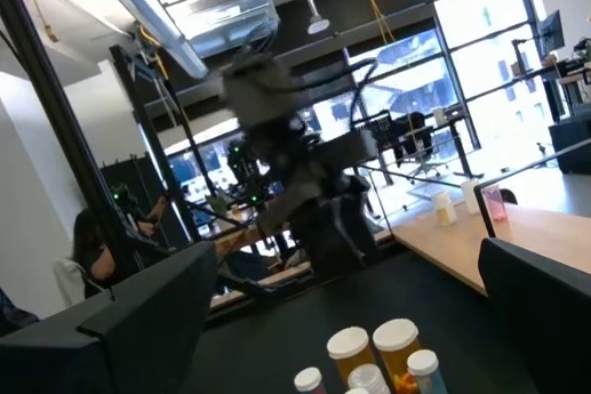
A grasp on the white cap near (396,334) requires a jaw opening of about 43 mm.
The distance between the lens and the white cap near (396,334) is 370 mm.
